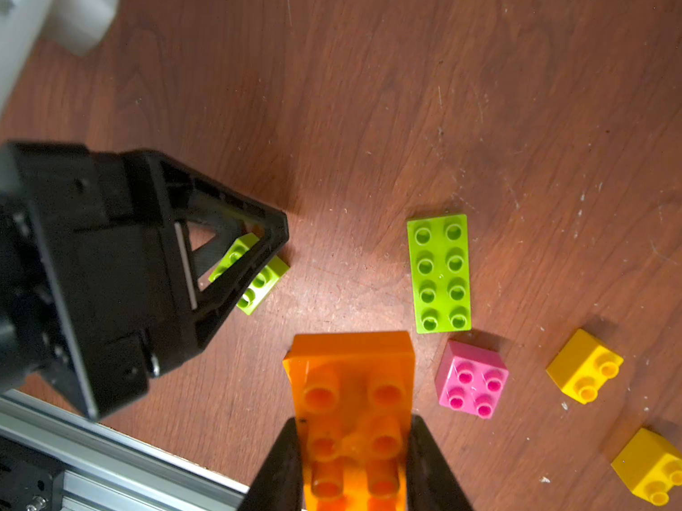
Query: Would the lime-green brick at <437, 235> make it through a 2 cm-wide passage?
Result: nope
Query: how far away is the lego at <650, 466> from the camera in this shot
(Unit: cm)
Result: 17.3
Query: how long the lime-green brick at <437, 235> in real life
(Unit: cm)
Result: 6.2
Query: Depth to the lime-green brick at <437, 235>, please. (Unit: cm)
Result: 16.3
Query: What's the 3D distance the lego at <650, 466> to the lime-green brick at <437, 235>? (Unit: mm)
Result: 175
